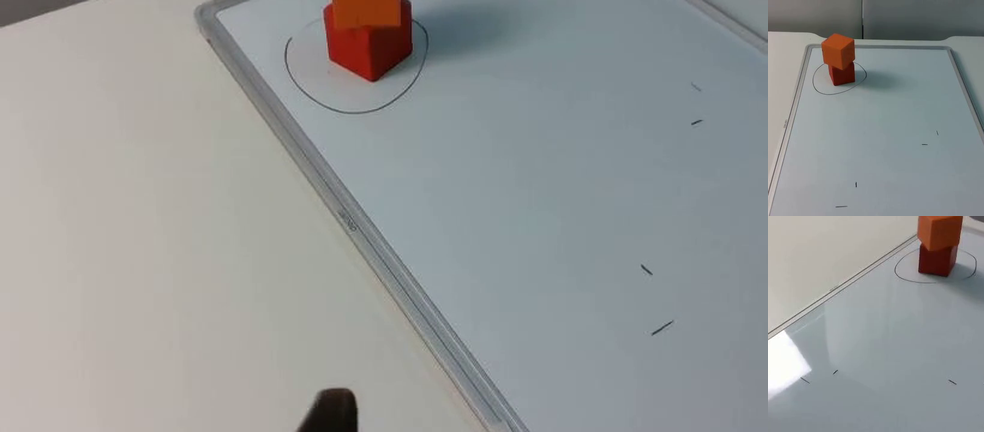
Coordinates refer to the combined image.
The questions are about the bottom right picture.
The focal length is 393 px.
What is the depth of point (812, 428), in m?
0.469
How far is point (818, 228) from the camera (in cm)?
81.5
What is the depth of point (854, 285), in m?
0.660
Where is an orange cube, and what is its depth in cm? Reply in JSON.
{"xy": [940, 231], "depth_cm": 58.9}
